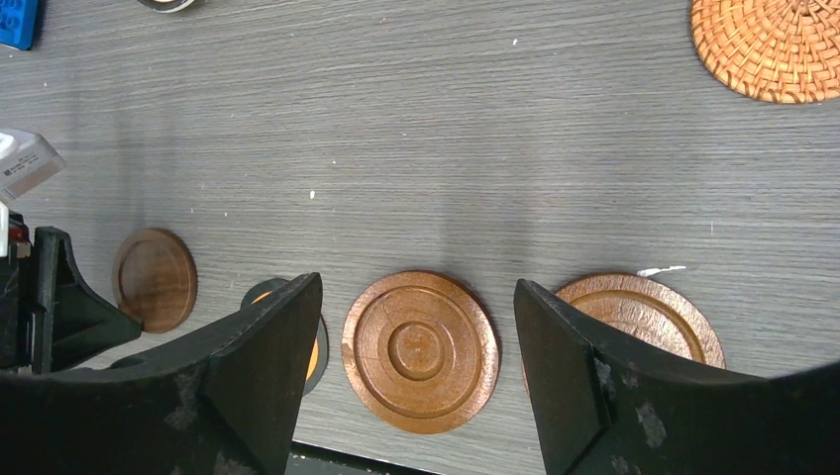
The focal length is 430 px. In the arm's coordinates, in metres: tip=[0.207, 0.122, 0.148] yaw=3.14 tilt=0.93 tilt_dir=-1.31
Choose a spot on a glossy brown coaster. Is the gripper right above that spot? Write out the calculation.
Glossy brown coaster: pixel (418, 340)
Where the gripper would land: (486, 265)
Offset right in the picture ~ -0.045 m
Offset up in the picture ~ -0.052 m
Picture right, in the arm's axes = (cos(yaw), sin(yaw)) = (cos(3.14), sin(3.14)) = (-1.000, 0.002)
Picture up, in the arm's axes = (-sin(yaw), cos(yaw)) = (-0.002, -1.000)
Move = offset right * picture right + offset up * picture up = -0.045 * (-1.000, 0.002) + (-0.052) * (-0.002, -1.000) = (0.045, 0.052) m
New position = tip + move = (0.207, 0.122) + (0.045, 0.052) = (0.252, 0.174) m
Length of the move = sqrt(0.045**2 + 0.052**2) = 0.069 m
Lined up (within 0.02 m)? 0.069 >= 0.02, so no
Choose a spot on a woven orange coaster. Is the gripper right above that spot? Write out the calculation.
Woven orange coaster: pixel (765, 40)
Where the gripper would land: (486, 265)
Offset right in the picture ~ 0.150 m
Offset up in the picture ~ 0.123 m
Picture right, in the arm's axes = (cos(yaw), sin(yaw)) = (cos(3.14), sin(3.14)) = (-1.000, 0.002)
Picture up, in the arm's axes = (-sin(yaw), cos(yaw)) = (-0.002, -1.000)
Move = offset right * picture right + offset up * picture up = 0.150 * (-1.000, 0.002) + 0.123 * (-0.002, -1.000) = (-0.150, -0.123) m
New position = tip + move = (0.207, 0.122) + (-0.150, -0.123) = (0.057, -0.001) m
Length of the move = sqrt((-0.150)**2 + (-0.123)**2) = 0.194 m
Lined up (within 0.02 m)? 0.194 >= 0.02, so no
